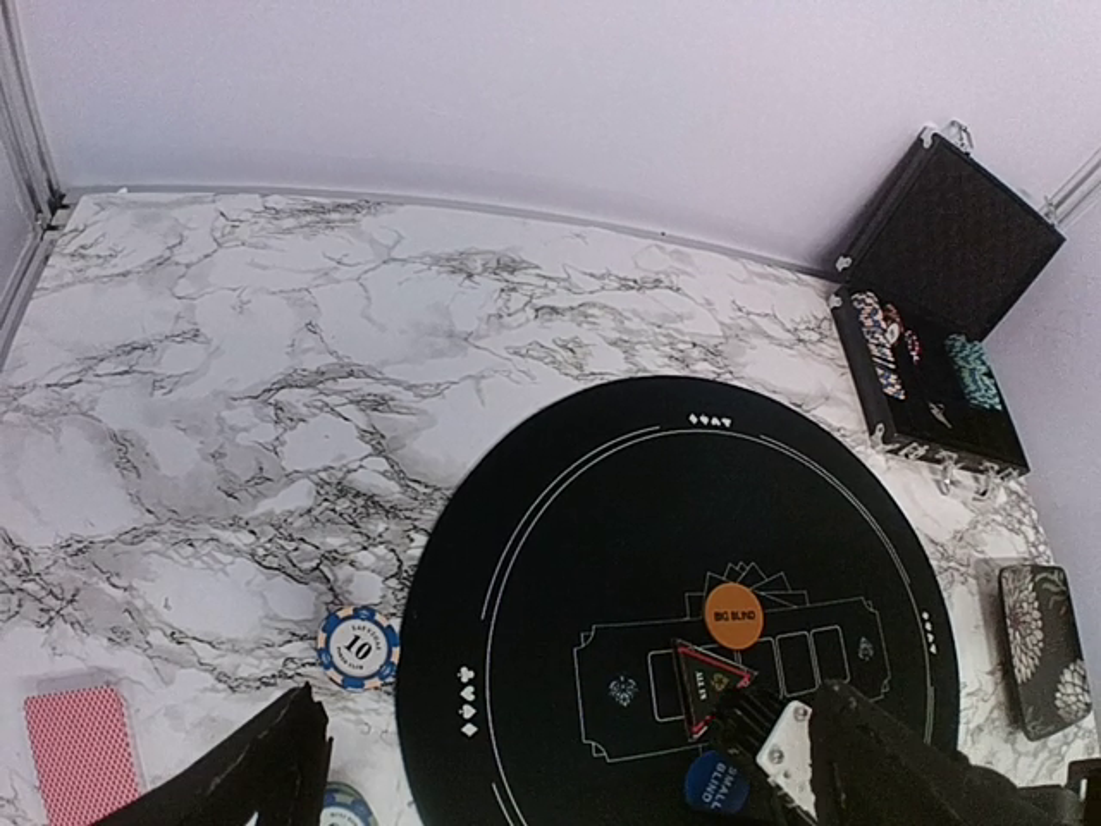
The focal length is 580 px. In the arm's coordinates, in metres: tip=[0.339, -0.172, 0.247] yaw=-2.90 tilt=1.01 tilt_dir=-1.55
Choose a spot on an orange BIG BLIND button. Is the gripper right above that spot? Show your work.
Orange BIG BLIND button: at (731, 611)
Spot straight below the gripper: (425, 730)
Offset right in the image ≈ 0.208 m
Offset up in the image ≈ 0.082 m
Image right, in the arm's axes = (cos(yaw), sin(yaw)) = (cos(-2.90), sin(-2.90)) = (-0.971, -0.239)
Image up, in the arm's axes = (-sin(yaw), cos(yaw)) = (0.239, -0.971)
Move = offset right × image right + offset up × image up = 0.208 × (-0.971, -0.239) + 0.082 × (0.239, -0.971) = (-0.182, -0.129) m
New position = tip + move = (0.339, -0.172) + (-0.182, -0.129) = (0.157, -0.301) m
Length of the move = √((-0.182)² + (-0.129)²) = 0.223 m
Lined up (within 0.02 m)? 0.223 ≥ 0.02, so no
